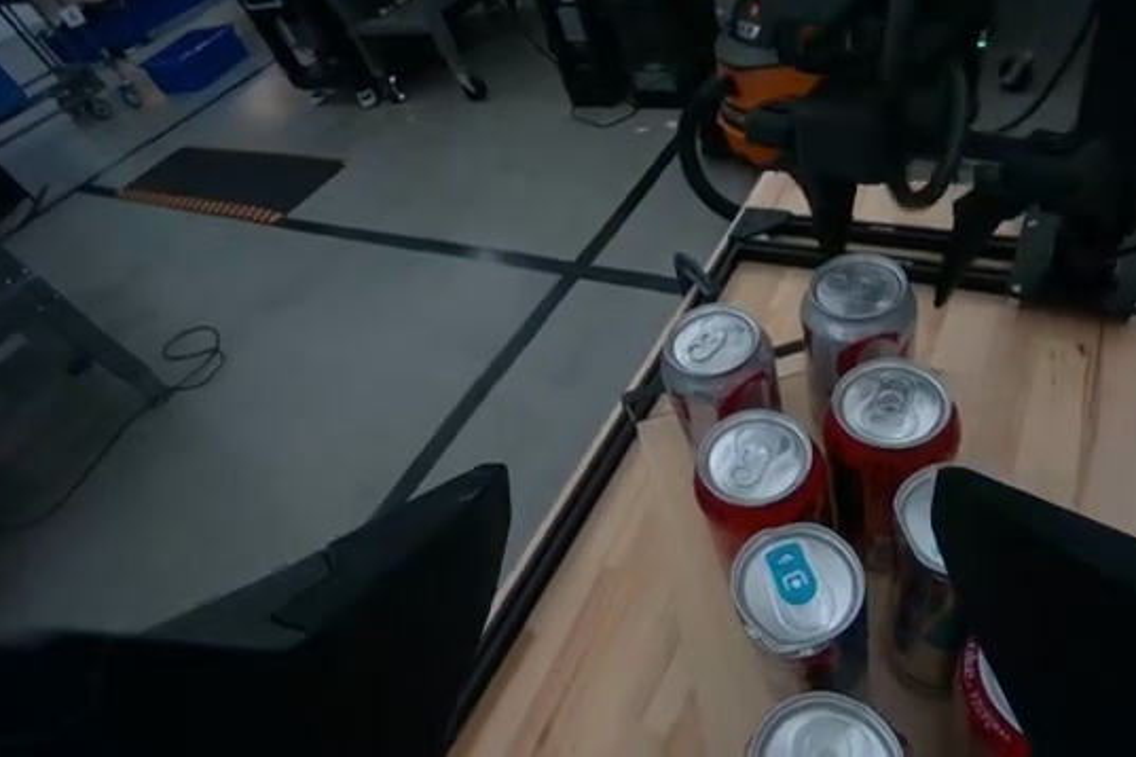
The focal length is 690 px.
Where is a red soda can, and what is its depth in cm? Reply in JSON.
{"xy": [760, 474], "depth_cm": 31.8}
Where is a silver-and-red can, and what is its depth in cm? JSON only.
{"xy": [859, 305], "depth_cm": 37.4}
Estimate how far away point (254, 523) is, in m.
1.859
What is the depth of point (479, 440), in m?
1.886
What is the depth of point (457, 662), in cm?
8.7
